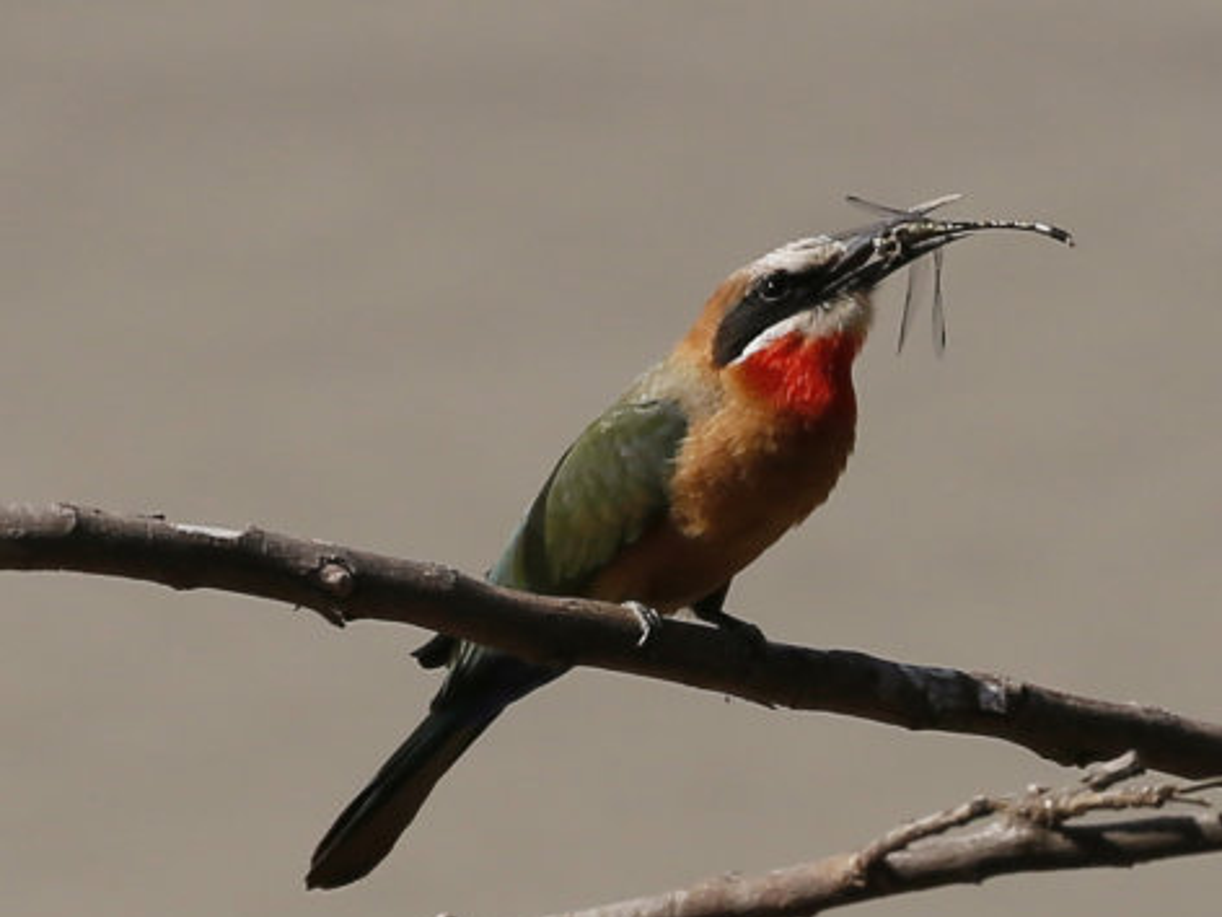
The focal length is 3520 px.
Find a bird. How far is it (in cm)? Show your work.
Position in the image: (674, 488)
Opposite edges: (306, 882), (943, 198)
Span in the image = √((943 - 306)² + (882 - 198)²) = 935 px
Real span ≈ 23.0 cm
Depth = focal length × real span / span in the image = 3520 × 23.0 / 935 = 86.6 cm
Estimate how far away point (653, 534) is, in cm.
85.6
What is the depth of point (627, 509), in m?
0.855
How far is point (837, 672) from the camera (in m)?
0.728
